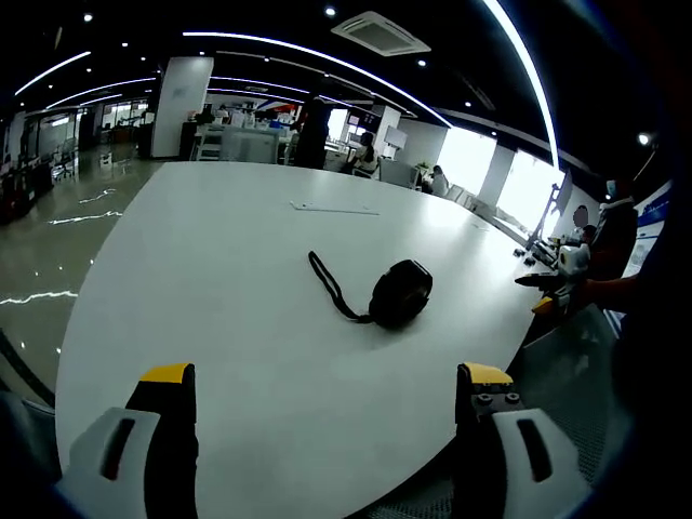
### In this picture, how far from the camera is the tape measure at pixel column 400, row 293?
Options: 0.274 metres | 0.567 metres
0.274 metres

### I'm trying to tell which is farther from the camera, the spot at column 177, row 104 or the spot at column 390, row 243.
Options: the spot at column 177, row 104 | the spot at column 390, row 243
the spot at column 177, row 104

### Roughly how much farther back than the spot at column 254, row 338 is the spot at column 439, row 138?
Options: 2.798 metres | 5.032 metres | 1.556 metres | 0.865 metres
5.032 metres

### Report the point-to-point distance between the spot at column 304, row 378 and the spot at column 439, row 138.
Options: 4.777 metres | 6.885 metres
6.885 metres

